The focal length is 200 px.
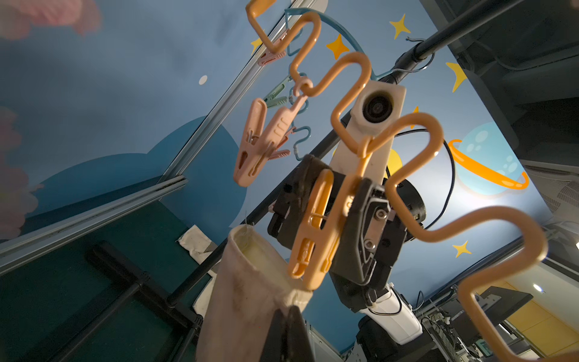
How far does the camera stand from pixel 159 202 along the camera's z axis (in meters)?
0.655

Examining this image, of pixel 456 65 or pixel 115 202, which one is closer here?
pixel 115 202

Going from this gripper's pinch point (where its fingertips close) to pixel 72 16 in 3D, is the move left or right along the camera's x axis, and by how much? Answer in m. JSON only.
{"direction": "left", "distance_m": 0.192}

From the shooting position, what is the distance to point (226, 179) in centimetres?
69.7

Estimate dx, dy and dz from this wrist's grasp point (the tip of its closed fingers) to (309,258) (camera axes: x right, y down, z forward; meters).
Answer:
(0.012, -0.021, 0.007)

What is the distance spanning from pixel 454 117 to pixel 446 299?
0.589 metres

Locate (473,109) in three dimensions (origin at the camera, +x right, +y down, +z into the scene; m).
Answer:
(0.559, -0.242, 0.603)

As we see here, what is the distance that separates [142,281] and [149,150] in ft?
0.938

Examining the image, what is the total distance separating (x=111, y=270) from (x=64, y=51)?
38.1cm

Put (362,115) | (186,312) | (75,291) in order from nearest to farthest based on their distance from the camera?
(362,115)
(75,291)
(186,312)

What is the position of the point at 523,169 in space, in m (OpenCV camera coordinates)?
(0.754, -0.083, 0.643)

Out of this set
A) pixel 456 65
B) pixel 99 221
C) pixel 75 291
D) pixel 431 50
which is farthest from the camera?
pixel 456 65

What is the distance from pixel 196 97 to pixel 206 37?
156 mm

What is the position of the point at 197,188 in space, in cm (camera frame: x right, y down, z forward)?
(-31.0, -2.3, 70.9)

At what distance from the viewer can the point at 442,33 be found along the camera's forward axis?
242 mm

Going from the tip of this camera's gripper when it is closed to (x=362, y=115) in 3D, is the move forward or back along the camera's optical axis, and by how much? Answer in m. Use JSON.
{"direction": "forward", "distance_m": 0.062}

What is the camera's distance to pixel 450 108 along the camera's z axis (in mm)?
605

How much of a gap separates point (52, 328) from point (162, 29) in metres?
0.456

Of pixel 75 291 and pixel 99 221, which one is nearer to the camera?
pixel 75 291

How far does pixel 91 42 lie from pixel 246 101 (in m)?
0.431

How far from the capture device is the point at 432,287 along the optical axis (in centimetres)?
77.0

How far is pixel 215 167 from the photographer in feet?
2.248

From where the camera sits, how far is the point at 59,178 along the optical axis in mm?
331

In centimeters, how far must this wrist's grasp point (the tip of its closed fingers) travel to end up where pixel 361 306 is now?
21.8

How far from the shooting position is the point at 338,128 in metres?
0.108

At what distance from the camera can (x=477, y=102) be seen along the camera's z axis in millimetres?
598

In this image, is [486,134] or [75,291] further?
[486,134]
